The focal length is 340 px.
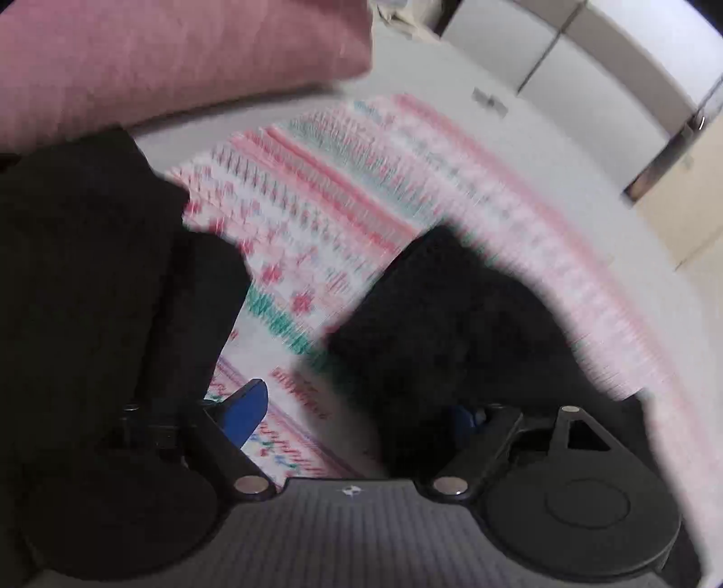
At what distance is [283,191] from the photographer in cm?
23.6

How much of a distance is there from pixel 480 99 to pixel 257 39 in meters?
0.623

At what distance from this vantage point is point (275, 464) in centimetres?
14.7

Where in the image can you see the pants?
(452,326)

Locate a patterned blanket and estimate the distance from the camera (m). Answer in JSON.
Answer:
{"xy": [316, 217], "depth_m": 0.234}

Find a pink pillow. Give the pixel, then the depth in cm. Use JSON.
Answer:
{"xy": [172, 59], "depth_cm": 17.5}

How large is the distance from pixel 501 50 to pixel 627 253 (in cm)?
161.9

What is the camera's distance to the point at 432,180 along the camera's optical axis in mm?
322

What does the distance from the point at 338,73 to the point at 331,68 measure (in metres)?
0.017

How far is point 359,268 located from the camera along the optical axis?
224 millimetres

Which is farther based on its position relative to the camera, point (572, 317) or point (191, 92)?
point (572, 317)

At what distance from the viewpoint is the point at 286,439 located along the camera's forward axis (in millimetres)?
156

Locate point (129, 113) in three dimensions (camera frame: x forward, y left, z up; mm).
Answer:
(187, 182, 158)

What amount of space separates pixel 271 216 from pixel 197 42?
16.8cm

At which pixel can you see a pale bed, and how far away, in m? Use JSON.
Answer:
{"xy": [565, 149], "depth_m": 0.799}

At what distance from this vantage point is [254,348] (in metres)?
0.173

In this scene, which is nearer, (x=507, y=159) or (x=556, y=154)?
(x=507, y=159)

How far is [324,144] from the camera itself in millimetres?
287

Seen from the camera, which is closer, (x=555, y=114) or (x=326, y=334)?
(x=326, y=334)

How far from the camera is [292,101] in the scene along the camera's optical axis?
0.315 meters

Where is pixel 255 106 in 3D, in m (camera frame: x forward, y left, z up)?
(0.287, 0.104, 0.209)
